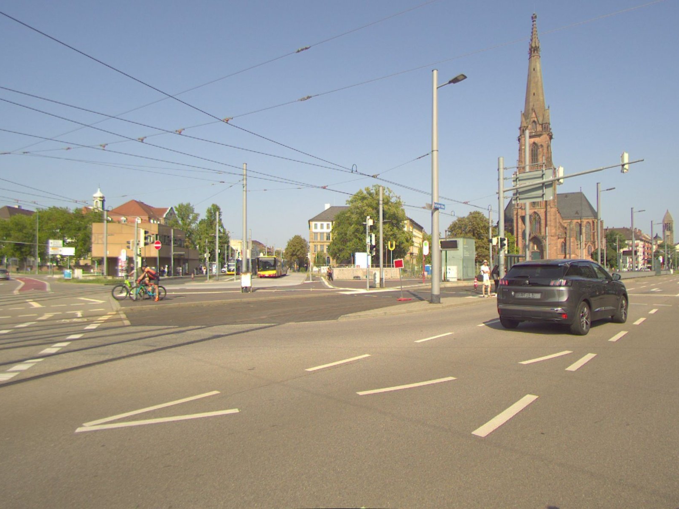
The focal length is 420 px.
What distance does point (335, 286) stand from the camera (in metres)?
28.3

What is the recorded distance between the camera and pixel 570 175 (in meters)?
19.5

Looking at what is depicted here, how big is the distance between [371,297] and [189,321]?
401 inches

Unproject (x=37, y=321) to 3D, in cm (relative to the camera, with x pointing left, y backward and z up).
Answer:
(897, -1257, -191)

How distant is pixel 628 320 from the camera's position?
1071cm

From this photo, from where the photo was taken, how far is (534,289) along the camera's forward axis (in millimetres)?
8357

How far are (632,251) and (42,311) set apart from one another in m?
64.8

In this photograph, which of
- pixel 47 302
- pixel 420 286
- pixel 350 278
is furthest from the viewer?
pixel 350 278

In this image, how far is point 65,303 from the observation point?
17.8m

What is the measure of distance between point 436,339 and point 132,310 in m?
11.7

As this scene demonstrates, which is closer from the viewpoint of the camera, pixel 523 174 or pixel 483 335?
pixel 483 335

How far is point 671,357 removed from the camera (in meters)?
6.75

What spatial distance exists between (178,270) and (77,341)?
67.1 metres

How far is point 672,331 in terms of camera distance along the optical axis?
9.26 metres

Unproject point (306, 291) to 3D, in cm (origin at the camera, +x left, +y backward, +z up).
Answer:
(190, -2424, -205)

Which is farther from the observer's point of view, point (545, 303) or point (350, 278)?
point (350, 278)

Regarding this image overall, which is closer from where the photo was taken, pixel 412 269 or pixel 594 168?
pixel 594 168

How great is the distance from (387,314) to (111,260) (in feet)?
204

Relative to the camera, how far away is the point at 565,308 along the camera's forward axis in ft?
26.7

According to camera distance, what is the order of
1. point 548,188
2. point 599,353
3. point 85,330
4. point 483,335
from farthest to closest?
1. point 548,188
2. point 85,330
3. point 483,335
4. point 599,353

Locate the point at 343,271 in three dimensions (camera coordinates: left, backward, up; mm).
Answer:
(-483, -50540, -1945)

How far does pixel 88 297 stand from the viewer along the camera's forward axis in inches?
826

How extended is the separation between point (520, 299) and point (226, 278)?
39.0 meters
